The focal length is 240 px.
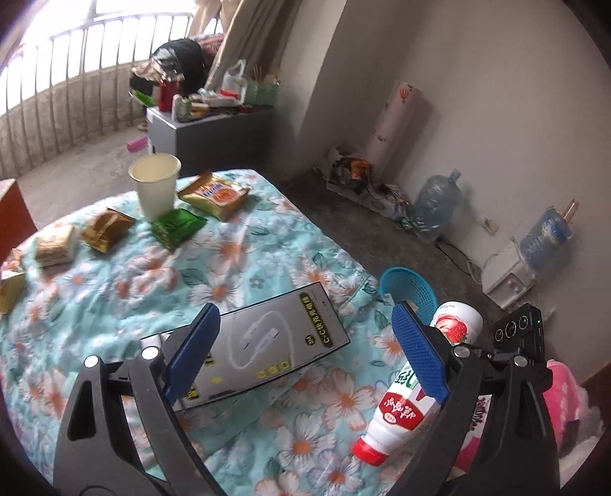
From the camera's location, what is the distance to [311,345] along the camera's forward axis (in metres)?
0.22

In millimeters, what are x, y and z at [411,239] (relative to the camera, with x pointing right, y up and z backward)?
(642, 16, -1347)

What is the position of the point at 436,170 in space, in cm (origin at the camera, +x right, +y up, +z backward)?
(87.2, 48.4, -136.2)

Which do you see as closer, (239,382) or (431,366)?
(431,366)

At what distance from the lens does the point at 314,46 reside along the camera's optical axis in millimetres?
878

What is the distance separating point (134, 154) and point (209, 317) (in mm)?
1650

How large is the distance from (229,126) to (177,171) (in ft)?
2.60

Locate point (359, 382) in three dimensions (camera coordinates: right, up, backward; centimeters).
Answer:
(6.1, -16.3, -23.4)

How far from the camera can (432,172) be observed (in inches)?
54.62

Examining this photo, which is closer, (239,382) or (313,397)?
(239,382)

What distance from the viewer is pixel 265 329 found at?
21.4cm

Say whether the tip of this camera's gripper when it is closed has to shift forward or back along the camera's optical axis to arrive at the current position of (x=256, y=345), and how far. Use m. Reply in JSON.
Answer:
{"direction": "forward", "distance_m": 0.071}

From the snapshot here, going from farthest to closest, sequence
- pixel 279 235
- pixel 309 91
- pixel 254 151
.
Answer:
pixel 254 151 > pixel 309 91 > pixel 279 235

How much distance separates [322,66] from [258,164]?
0.66m

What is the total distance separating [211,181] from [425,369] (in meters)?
0.40

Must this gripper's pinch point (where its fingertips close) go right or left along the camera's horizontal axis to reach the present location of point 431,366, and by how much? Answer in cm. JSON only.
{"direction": "right", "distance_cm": 4.5}

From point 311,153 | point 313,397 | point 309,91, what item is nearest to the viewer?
point 313,397

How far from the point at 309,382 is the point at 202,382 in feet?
0.38

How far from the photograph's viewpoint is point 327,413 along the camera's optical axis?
7.90 inches

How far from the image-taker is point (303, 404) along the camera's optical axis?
203 millimetres

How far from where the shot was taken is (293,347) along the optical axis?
210 mm

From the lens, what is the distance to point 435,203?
4.107ft

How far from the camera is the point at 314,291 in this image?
258 millimetres

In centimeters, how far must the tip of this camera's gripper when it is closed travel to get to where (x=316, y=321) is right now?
11.6

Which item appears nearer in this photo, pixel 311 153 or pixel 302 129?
pixel 302 129

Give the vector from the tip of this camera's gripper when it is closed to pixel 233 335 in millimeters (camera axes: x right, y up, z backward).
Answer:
(-69, -53, -71)

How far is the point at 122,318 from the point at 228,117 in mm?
931
